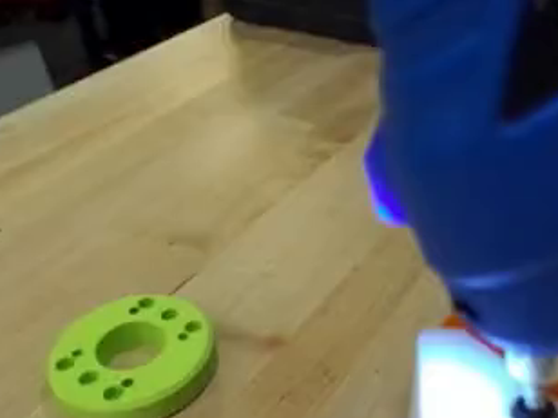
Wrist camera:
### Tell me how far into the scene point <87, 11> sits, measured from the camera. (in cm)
271.2 cm

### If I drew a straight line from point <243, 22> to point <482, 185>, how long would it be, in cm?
81.3 cm

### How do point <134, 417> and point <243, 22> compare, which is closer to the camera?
Point <134, 417>

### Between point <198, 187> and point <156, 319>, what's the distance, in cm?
17.8 cm

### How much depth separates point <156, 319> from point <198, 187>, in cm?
15.8 cm

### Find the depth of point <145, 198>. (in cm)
54.8 cm

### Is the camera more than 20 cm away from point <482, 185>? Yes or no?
No

